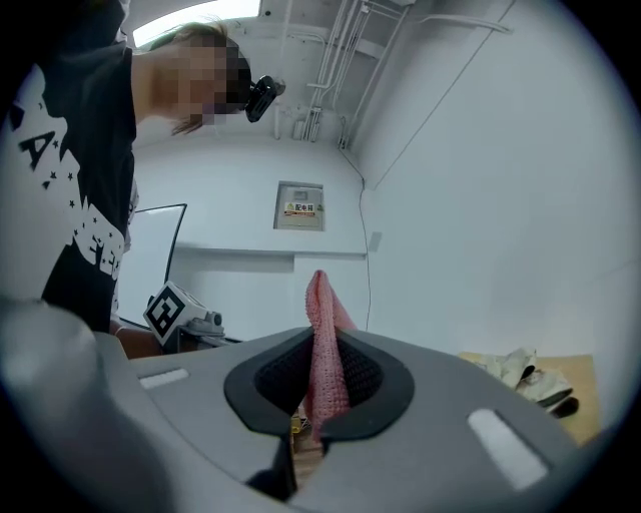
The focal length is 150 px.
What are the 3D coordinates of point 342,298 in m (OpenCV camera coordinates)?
(0.169, 0.380, 1.276)

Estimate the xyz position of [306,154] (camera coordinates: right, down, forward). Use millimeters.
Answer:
(-188, -1200, 1623)

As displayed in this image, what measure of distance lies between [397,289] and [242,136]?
244.7 centimetres

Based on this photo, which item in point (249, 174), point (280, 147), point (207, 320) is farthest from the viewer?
point (280, 147)

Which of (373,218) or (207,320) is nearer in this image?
(207,320)

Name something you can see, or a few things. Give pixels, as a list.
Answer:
- ceiling light (199, 16)

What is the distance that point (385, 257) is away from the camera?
1256 mm

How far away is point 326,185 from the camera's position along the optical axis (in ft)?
5.008

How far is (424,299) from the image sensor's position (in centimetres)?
82.2

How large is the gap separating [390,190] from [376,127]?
820mm

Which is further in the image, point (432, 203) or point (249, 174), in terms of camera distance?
point (249, 174)

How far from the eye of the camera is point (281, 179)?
4.709ft

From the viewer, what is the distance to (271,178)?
4.640 ft

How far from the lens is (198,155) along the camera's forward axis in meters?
1.319

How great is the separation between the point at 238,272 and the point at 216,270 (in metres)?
0.204

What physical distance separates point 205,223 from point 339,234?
48.14 inches

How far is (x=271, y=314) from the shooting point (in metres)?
1.162

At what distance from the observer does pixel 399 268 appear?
1.075 meters
